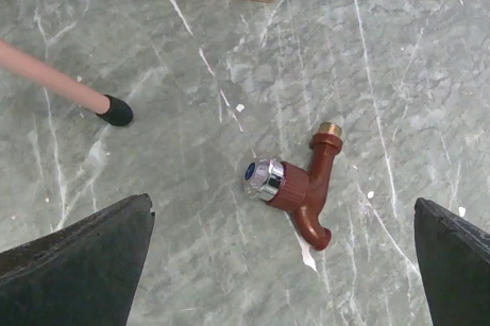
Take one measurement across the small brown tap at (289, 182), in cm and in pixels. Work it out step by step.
Actual size ≈ 7.1 cm
Edges: (244, 176), (327, 187)
Size in the image = √((327 − 244)² + (187 − 176)²) = 84 px
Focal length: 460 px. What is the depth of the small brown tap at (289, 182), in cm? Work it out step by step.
Distance from the camera = focal length × actual size / size in the image = 460 × 7.1 / 84 = 38.9 cm
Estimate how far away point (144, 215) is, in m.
0.145
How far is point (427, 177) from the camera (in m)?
0.457
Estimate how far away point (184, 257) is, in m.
0.343
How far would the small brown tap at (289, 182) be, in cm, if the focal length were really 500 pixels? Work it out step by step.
Distance from the camera = focal length × actual size / size in the image = 500 × 7.1 / 84 = 42.3 cm
